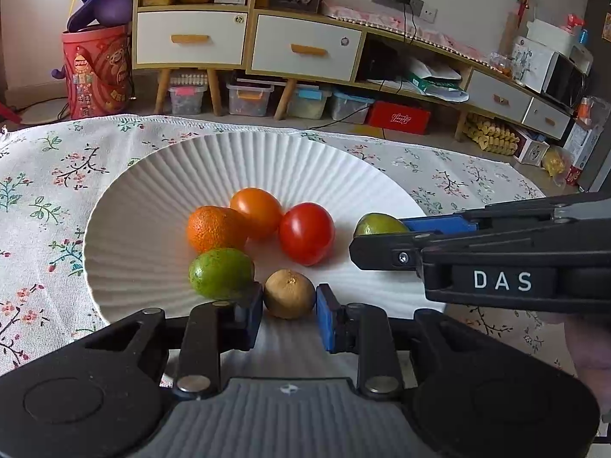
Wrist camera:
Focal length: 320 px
Teleop here, how wide is the red tomato at <306, 229> so I can set the jaws? -> 34 mm
How far does the red tomato at <306, 229> sit from the flowered cloth at <23, 208>? -> 223 mm
What's the depth to the red tomato at <306, 229>? -> 187 mm
